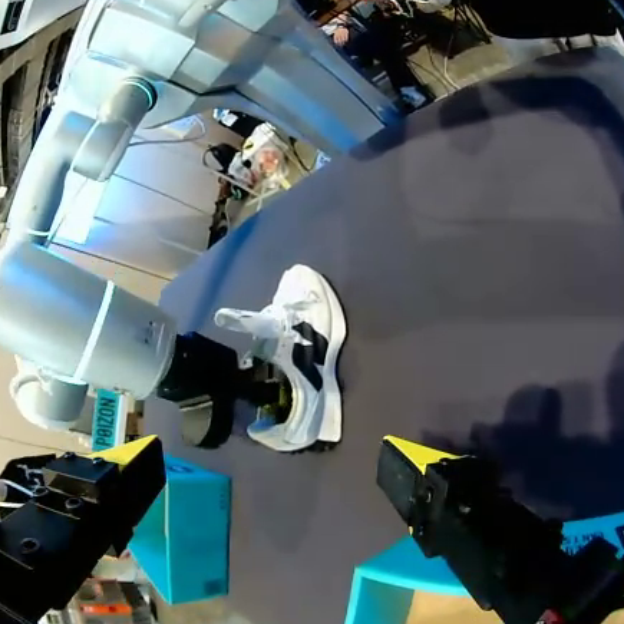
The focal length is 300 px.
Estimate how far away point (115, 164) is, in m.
0.50
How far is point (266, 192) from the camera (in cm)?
234.1
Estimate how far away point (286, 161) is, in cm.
222.1
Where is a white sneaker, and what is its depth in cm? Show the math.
Pixel: (301, 323)
Edge pixels: (273, 297), (316, 440)
Apparent size = √((316 - 273)² + (440 - 297)²) = 149 px
Actual size ≈ 20.8 cm
Distance from the camera = focal length · actual size / apparent size = 300 · 20.8 / 149 = 41.9 cm
